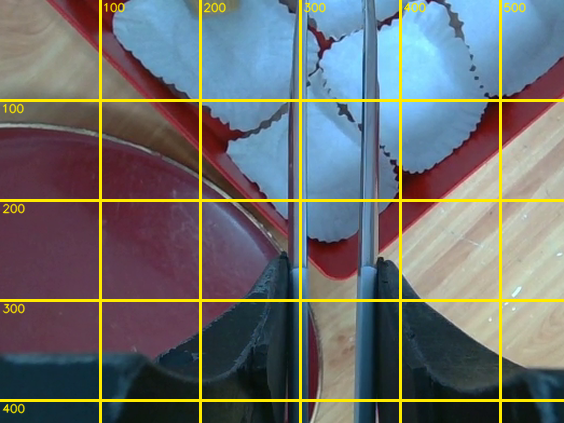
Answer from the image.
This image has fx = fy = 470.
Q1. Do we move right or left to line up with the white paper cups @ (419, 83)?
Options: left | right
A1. right

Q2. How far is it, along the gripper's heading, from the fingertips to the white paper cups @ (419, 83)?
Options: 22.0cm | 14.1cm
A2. 14.1cm

